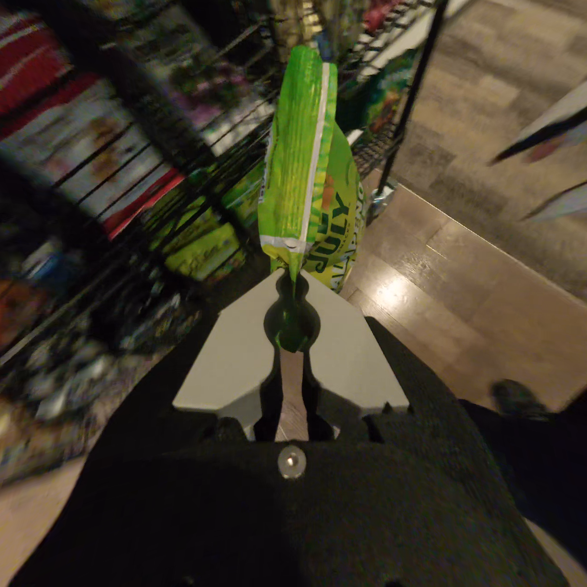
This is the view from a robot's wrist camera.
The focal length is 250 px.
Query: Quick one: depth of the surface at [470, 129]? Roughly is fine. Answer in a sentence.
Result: The surface at [470, 129] appears at a camera distance of 1.17m.
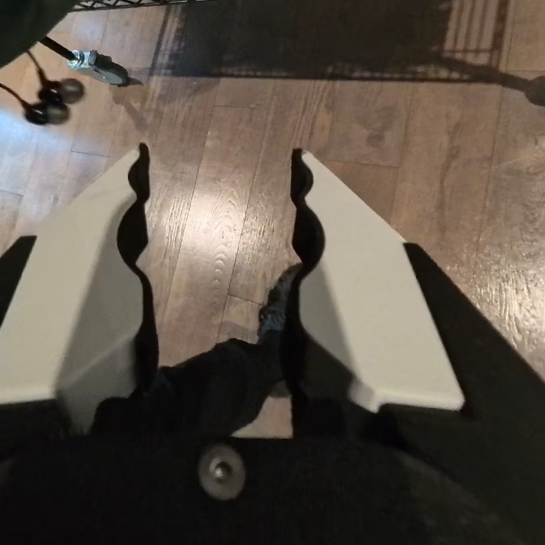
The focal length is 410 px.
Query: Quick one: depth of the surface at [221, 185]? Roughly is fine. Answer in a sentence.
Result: The surface at [221, 185] appears at a camera distance of 1.03m.
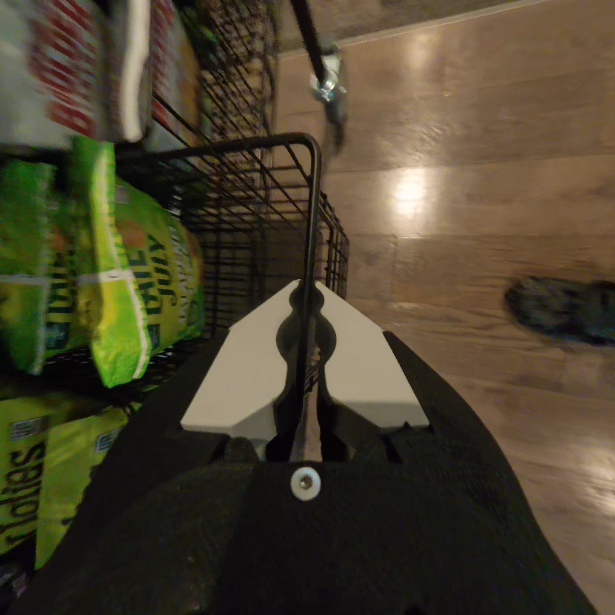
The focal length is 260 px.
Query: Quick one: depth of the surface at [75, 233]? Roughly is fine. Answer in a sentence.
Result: The surface at [75, 233] appears at a camera distance of 0.18m.
